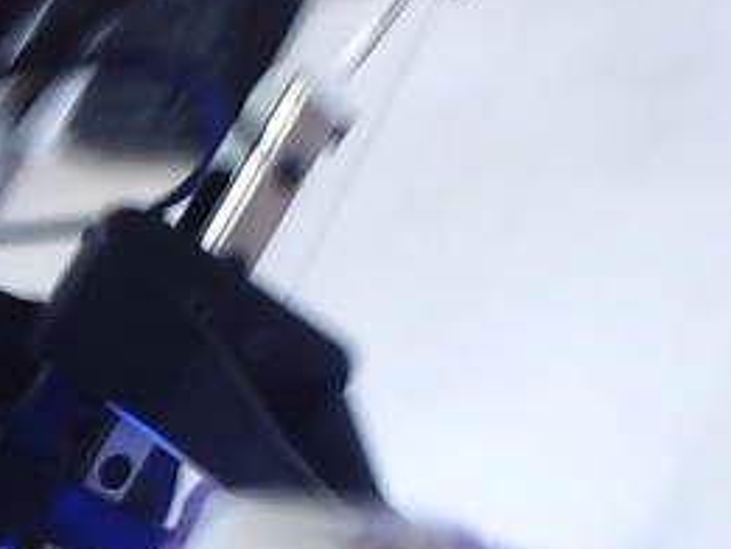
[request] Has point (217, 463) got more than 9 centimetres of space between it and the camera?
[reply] Yes
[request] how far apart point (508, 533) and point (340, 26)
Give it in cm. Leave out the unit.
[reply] 41.9
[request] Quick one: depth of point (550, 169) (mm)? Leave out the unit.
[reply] 473
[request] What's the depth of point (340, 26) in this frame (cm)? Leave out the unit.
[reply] 74.1
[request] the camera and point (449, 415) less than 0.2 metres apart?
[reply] No
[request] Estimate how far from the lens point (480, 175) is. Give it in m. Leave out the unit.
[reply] 0.517
